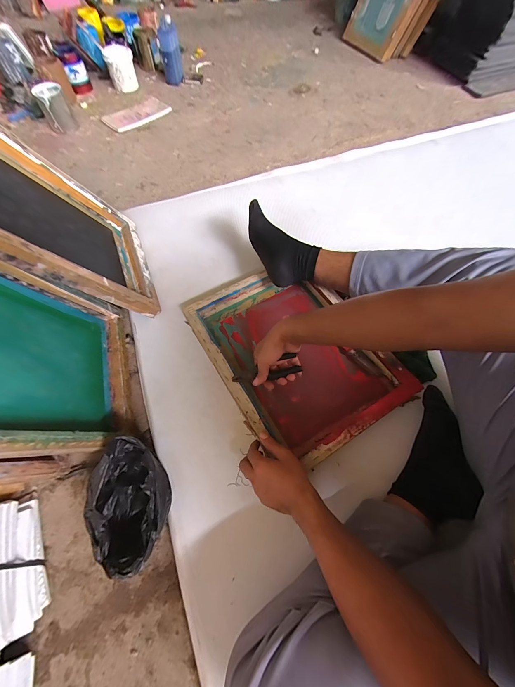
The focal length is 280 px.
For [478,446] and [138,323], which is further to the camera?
[138,323]

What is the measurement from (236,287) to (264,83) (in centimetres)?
110.6

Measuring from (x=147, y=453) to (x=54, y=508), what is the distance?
227mm

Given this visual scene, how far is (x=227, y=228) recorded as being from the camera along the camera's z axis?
2.765 ft

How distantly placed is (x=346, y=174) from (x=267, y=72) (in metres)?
0.715

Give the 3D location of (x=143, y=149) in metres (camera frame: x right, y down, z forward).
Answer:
(-0.424, -0.723, 1.036)

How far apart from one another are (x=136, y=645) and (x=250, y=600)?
198 mm

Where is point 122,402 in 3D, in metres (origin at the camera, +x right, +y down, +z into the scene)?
(-0.294, 0.129, 0.606)

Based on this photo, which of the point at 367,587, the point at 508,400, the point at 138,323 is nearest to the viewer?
the point at 367,587

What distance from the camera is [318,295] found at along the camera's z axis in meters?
0.715

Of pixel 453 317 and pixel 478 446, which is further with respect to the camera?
pixel 478 446

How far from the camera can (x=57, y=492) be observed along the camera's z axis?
1.825ft

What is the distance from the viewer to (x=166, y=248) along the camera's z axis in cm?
78.9

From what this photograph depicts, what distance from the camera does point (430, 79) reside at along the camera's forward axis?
3.650 feet

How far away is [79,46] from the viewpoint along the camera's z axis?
113.6 cm

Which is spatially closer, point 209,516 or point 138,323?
point 209,516

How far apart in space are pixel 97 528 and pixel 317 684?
36.7 cm

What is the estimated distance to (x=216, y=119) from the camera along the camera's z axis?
112.9cm

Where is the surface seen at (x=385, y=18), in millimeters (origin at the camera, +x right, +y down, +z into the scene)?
(553, -1403, 1201)

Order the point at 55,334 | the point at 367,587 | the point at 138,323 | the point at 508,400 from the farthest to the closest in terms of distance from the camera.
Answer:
the point at 138,323, the point at 55,334, the point at 508,400, the point at 367,587

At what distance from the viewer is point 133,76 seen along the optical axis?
1.152m

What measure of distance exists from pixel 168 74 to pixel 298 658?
1.816 metres

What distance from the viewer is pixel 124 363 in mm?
649
